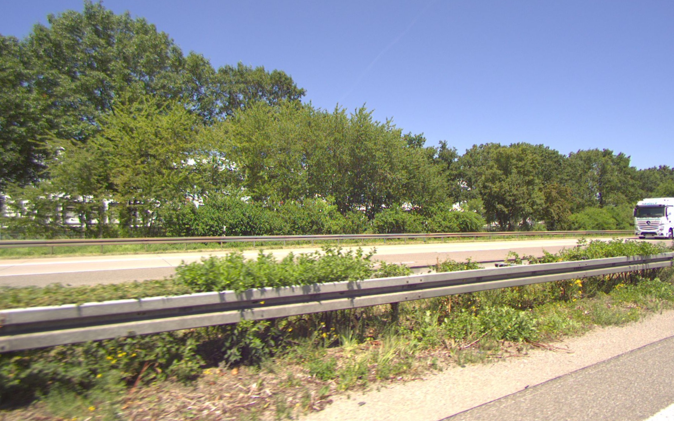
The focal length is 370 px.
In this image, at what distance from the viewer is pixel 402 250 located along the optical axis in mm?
18055

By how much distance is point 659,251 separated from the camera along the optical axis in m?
8.57

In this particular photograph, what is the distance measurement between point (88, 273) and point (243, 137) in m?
20.2

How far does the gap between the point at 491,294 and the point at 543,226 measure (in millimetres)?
43915

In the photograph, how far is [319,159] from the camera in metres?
30.2

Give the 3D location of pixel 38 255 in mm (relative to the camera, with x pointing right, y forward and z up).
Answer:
(-12622, 15645, -1847)

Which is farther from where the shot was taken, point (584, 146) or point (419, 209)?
point (584, 146)

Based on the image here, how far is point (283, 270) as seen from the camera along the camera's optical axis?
12.4 feet

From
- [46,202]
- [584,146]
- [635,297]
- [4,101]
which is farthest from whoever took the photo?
[584,146]

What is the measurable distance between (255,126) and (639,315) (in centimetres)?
2886

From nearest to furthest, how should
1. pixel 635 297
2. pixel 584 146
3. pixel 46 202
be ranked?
pixel 635 297 → pixel 46 202 → pixel 584 146

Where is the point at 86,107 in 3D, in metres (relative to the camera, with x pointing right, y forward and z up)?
(-18.34, 27.07, 7.28)

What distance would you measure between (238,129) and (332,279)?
26.2 metres

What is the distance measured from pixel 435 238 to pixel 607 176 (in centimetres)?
5943

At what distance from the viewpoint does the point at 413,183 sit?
35.5m

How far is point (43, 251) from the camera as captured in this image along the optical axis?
667 inches

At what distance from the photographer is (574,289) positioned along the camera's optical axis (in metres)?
6.52

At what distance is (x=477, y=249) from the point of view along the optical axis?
62.0 ft

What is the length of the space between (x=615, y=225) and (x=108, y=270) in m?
61.0

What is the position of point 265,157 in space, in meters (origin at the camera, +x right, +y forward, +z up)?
(-5.44, 28.13, 3.85)

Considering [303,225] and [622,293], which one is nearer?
[622,293]

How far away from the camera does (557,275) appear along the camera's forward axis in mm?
6405

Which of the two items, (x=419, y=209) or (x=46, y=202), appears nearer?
(x=46, y=202)
